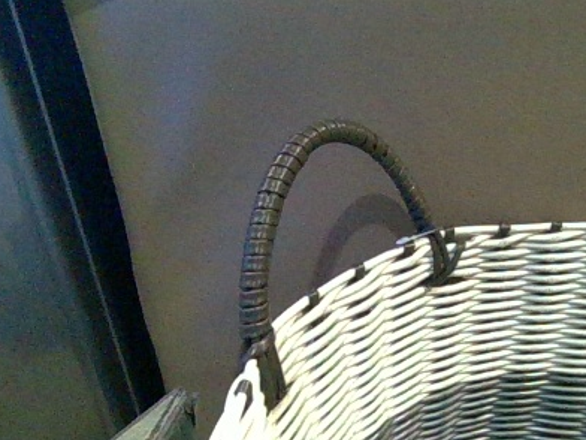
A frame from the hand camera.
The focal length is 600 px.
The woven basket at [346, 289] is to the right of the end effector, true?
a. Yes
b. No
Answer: b
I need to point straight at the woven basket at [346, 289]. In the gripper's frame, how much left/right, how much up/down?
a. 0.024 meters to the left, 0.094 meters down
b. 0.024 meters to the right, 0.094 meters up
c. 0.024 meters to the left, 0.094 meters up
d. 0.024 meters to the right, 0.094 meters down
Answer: a
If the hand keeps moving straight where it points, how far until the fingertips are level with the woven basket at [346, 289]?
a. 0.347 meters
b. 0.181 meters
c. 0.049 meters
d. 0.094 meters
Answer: b
